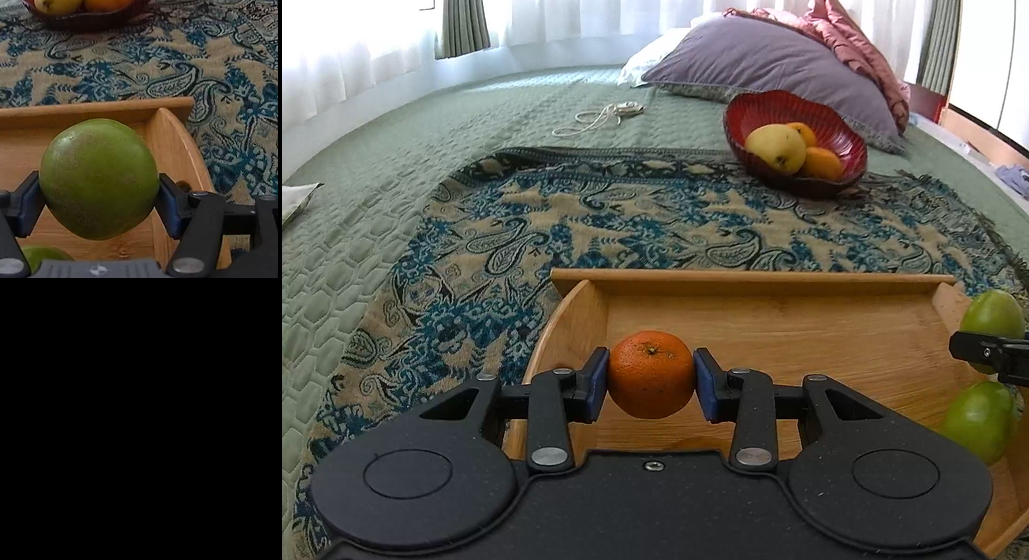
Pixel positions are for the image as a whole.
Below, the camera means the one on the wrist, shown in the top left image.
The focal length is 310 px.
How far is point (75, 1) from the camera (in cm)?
40.1
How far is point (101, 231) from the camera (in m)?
0.112
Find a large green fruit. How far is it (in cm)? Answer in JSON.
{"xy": [99, 177], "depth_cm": 10.9}
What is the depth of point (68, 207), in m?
0.110
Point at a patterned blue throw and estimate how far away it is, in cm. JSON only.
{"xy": [227, 71], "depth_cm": 30.3}
